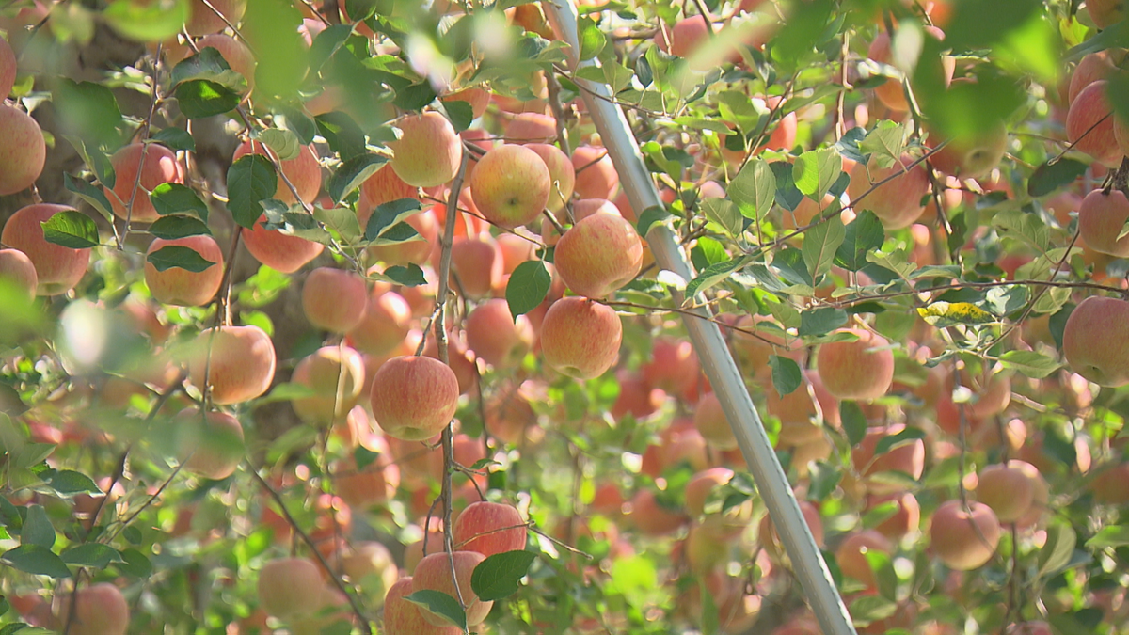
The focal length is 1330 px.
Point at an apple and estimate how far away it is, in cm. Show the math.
Position in the image: (232, 363)
Endpoints: (188, 369), (275, 358)
Size in the image = √((275 - 188)² + (369 - 358)²) = 88 px
Actual size ≈ 8.7 cm
Distance = focal length × actual size / size in the image = 1330 × 8.7 / 88 = 131.5 cm
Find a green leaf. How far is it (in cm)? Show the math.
Position in the image: (249, 187)
Endpoints: (241, 225), (259, 155)
Size in the image = √((259 - 241)² + (225 - 155)²) = 72 px
Actual size ≈ 6.4 cm
Distance = focal length × actual size / size in the image = 1330 × 6.4 / 72 = 118.2 cm
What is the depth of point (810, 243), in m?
1.145
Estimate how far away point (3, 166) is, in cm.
120.9
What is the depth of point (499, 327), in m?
1.589
